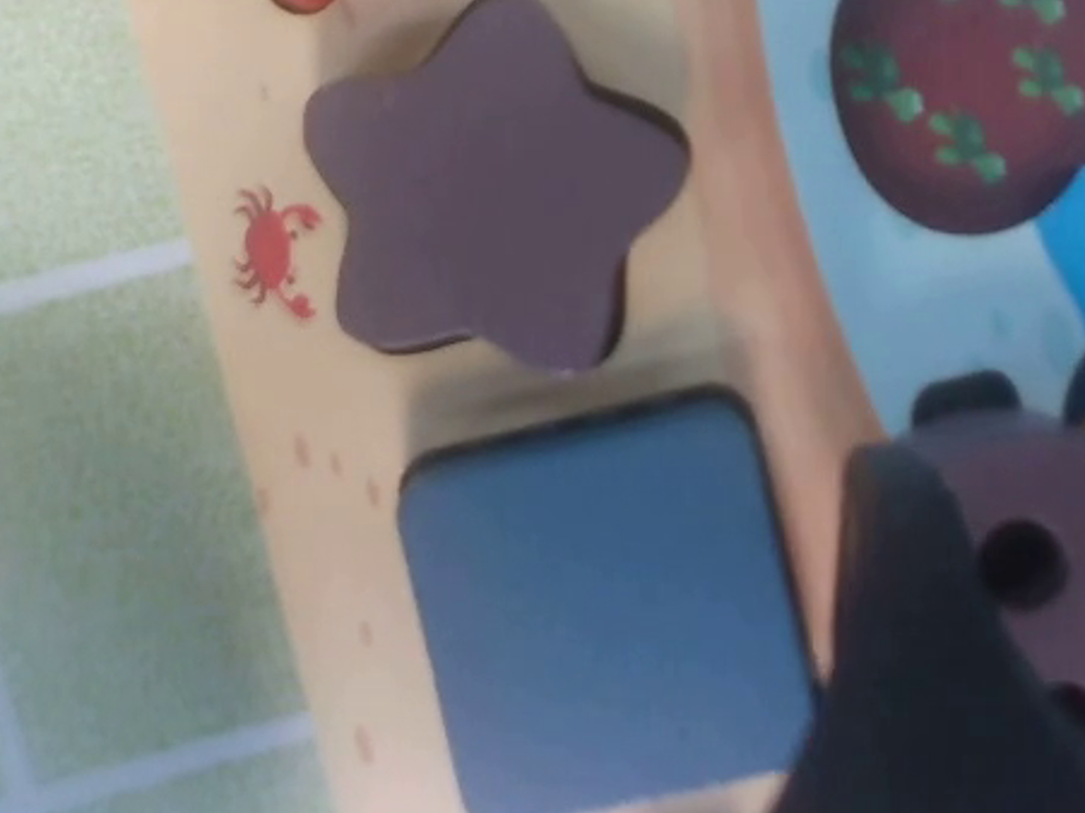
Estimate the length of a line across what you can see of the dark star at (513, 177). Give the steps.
Real size ≈ 3.3 cm
Edge pixels: (309, 154), (677, 196)
Size in pixels = sqrt((677 - 309)^2 + (196 - 154)^2) = 370 px
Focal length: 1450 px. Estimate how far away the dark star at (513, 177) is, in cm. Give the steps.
Distance = focal length * real size / size in pixels = 1450 * 3.3 / 370 = 12.9 cm
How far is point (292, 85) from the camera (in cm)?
13.6
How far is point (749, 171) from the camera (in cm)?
13.6
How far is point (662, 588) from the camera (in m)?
0.133
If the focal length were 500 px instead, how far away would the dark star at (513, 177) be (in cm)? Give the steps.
Distance = focal length * real size / size in pixels = 500 * 3.3 / 370 = 4.5 cm
